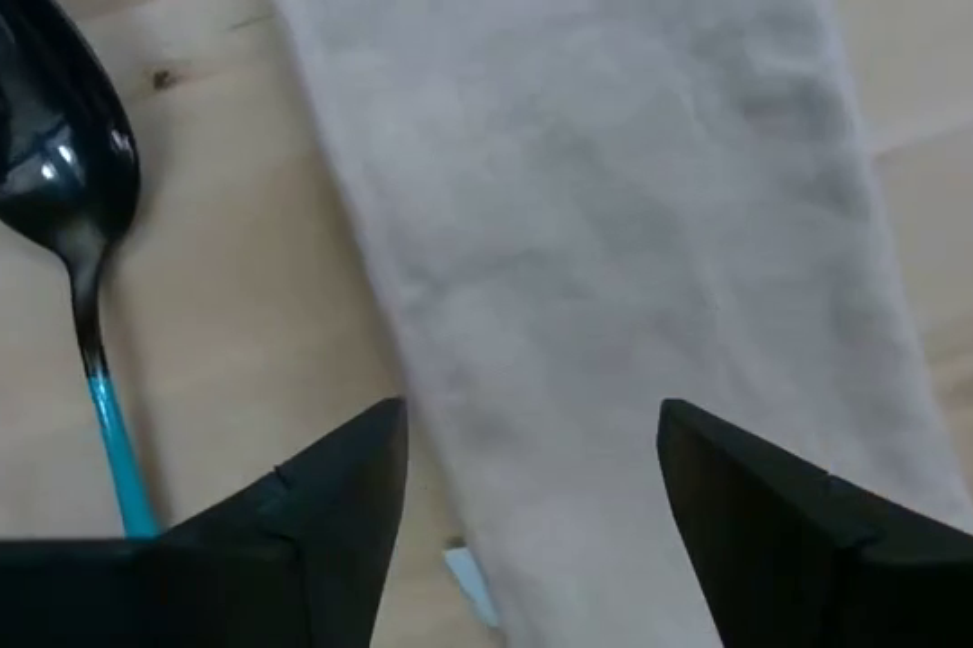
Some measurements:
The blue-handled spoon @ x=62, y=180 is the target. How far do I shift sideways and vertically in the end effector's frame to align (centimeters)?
To center the blue-handled spoon @ x=62, y=180 on the tool axis, the gripper moves 10.3cm left and 4.3cm up.
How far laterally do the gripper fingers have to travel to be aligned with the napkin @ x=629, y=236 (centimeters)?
The side-to-side move that centers the gripper on the napkin @ x=629, y=236 is 2.5cm right.
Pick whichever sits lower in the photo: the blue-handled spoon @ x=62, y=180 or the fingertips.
The fingertips are lower in the photo.
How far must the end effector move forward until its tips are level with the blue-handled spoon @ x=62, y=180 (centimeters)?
The blue-handled spoon @ x=62, y=180 lies ahead of the gripper tips, along the gripper axis, by 3.2cm.
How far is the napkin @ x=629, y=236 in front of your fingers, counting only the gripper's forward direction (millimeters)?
Along the gripper's pointing direction, the napkin @ x=629, y=236 lies ahead of the fingertips by 47mm.
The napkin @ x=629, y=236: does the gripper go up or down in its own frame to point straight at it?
To aim directly at the napkin @ x=629, y=236, the end effector must shift, in its own frame, up.
